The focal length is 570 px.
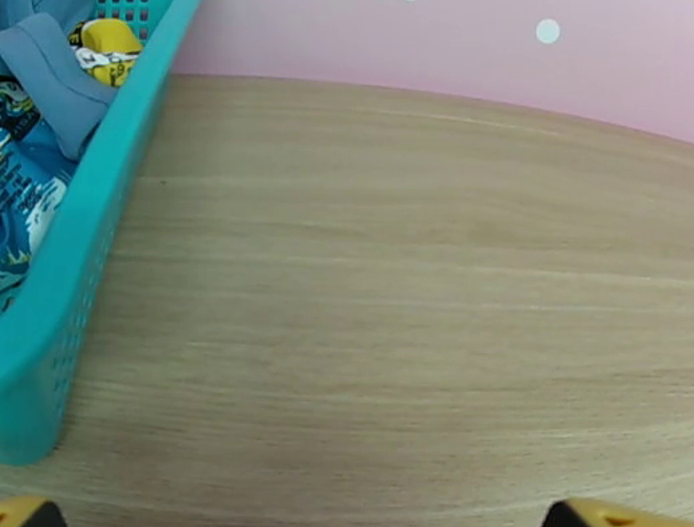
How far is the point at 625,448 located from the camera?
8.65 inches

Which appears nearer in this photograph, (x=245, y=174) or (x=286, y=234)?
(x=286, y=234)

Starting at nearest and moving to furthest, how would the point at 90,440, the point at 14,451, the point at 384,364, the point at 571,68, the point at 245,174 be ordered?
the point at 14,451 → the point at 90,440 → the point at 384,364 → the point at 245,174 → the point at 571,68

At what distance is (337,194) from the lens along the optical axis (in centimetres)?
31.7

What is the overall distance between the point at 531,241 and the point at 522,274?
31mm

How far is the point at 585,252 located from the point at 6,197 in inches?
12.22

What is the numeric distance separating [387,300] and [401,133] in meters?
0.157

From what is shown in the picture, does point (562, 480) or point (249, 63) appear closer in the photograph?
point (562, 480)

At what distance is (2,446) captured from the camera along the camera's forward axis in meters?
0.150

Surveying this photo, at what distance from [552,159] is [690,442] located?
0.764 feet

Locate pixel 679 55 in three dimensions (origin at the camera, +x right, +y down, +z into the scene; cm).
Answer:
(32.3, -19.4, 43.2)

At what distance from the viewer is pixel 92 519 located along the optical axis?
16.5 cm

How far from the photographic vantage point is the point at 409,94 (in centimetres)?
42.9

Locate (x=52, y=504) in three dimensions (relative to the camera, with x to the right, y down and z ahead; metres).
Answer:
(-0.052, 0.044, 0.084)

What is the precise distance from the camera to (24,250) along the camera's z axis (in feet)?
0.669

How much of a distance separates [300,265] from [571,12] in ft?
1.080

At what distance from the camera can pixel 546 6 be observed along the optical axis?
0.404m

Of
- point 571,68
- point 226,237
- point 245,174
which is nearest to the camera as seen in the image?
point 226,237

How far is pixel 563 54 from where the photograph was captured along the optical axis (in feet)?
1.420

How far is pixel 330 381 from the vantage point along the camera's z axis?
0.227 m

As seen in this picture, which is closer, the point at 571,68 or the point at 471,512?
the point at 471,512

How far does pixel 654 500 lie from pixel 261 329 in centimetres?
19.4

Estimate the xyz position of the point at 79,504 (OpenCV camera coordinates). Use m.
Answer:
(-0.092, 0.086, 0.168)
